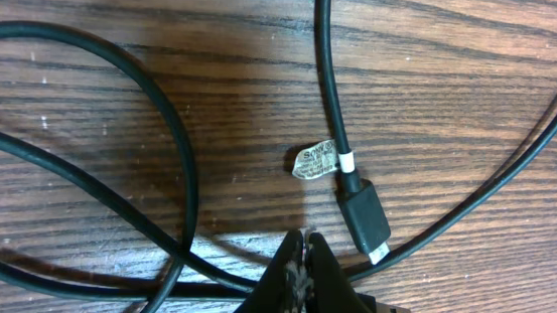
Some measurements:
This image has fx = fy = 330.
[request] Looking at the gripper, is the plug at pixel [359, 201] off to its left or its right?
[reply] right
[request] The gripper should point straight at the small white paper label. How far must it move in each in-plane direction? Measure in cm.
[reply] right 0 centimeters / up 2 centimeters
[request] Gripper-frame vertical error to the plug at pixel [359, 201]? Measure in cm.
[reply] up 1 centimeter
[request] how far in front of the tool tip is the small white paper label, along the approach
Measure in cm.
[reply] 1 centimeter
